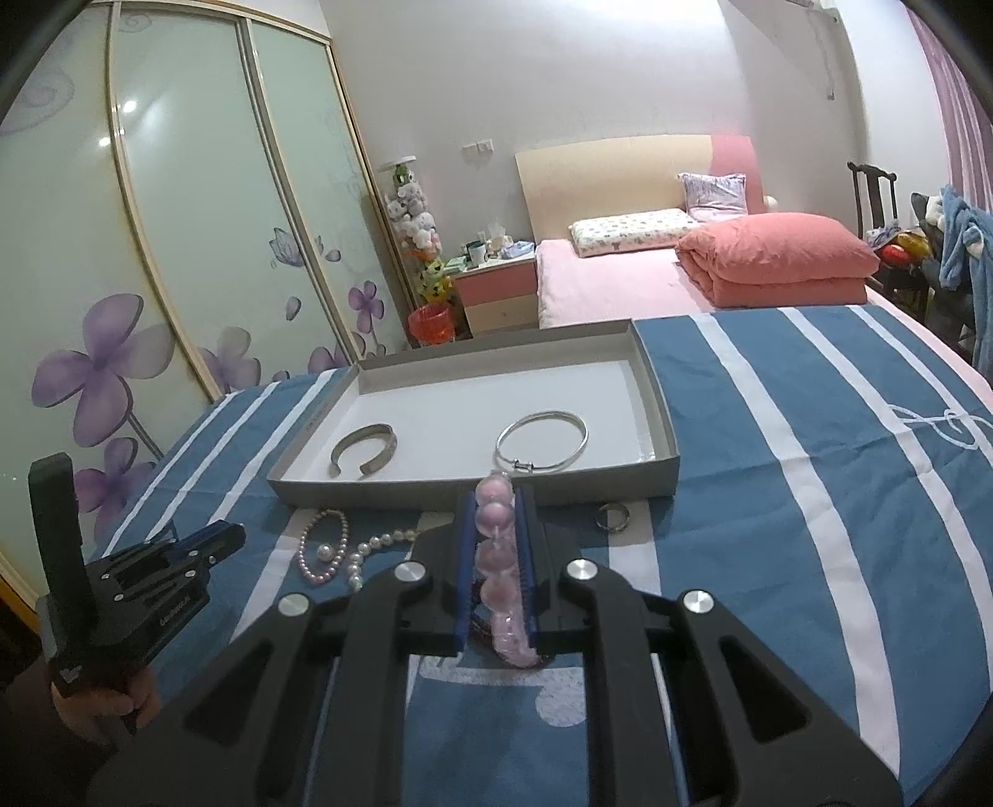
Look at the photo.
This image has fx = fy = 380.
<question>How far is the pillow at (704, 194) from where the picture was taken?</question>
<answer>Estimated at 166 centimetres.</answer>
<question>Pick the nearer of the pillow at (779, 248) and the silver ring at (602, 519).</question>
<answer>The nearer one is the silver ring.</answer>
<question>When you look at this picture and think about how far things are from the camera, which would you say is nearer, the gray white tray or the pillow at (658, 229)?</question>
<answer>The gray white tray is in front.</answer>
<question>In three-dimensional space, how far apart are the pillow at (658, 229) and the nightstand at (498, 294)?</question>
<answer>~92 centimetres</answer>
